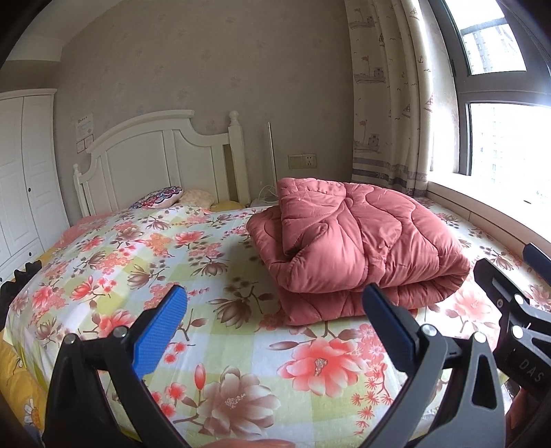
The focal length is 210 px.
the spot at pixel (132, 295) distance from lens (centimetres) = 32.6
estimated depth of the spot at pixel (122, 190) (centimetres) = 134.1
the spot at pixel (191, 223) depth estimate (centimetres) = 63.6
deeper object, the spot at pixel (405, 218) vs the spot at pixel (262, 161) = spot at pixel (262, 161)
